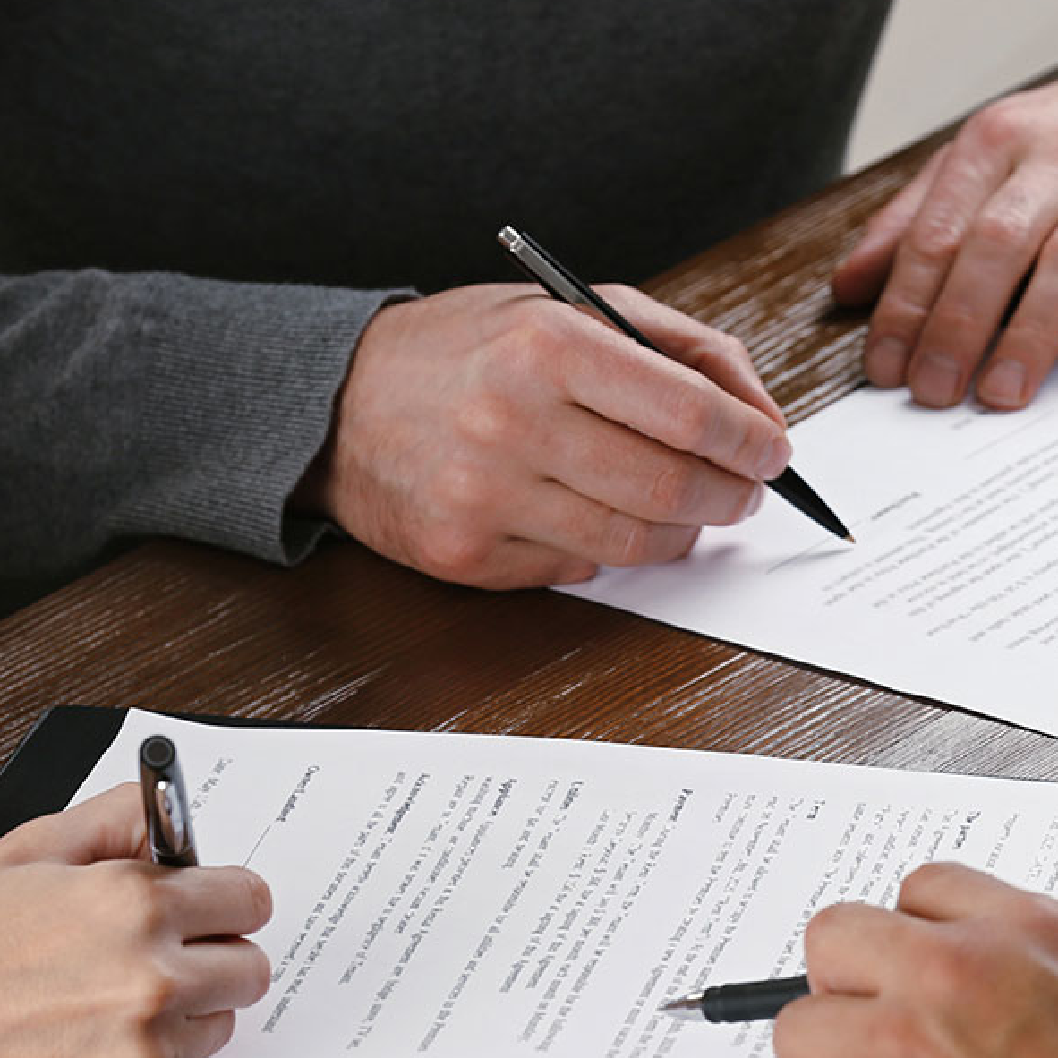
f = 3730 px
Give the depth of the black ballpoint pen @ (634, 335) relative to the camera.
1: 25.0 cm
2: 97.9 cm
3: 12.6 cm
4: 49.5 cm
2
